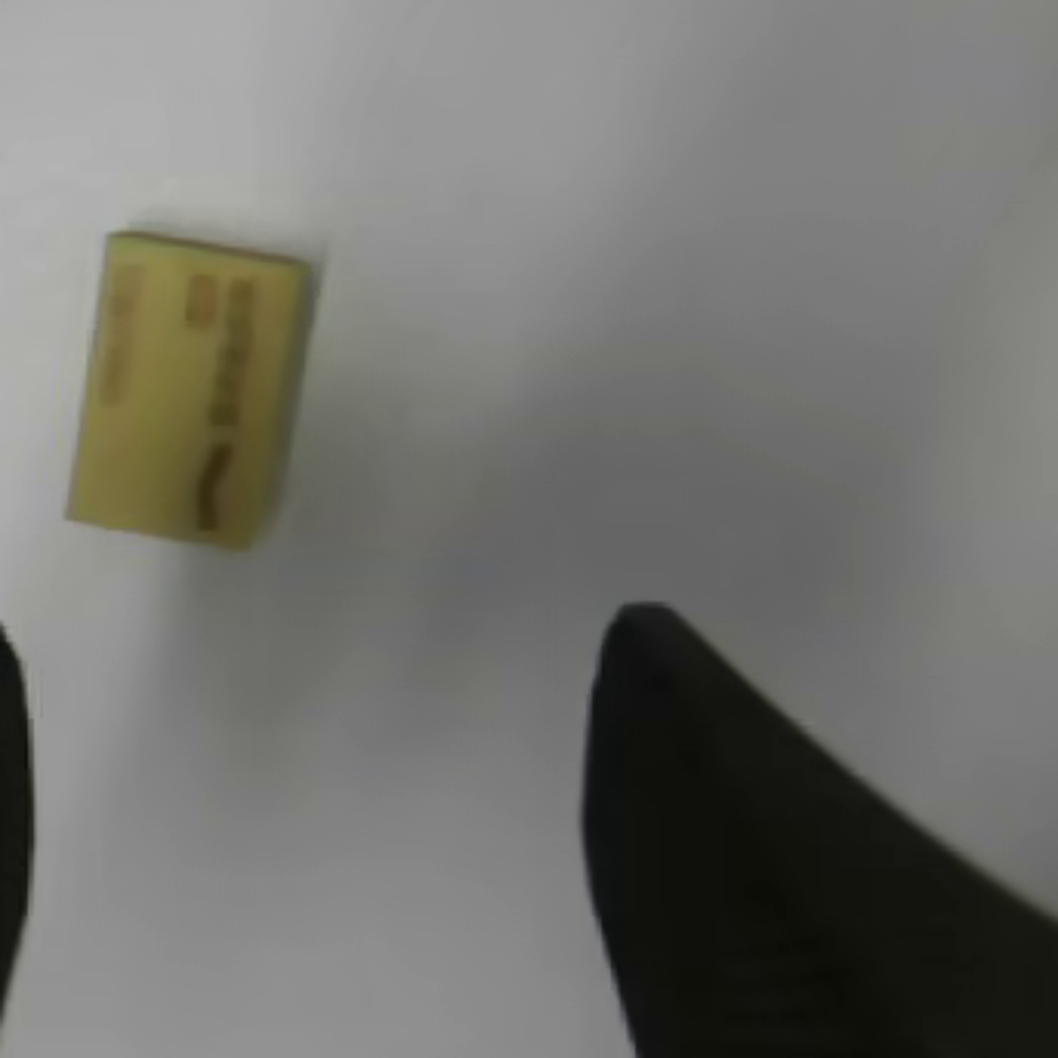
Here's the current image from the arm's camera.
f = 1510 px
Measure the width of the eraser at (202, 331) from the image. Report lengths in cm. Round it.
2 cm
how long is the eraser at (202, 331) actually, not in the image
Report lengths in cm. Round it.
3 cm
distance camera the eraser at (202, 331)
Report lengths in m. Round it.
0.15 m
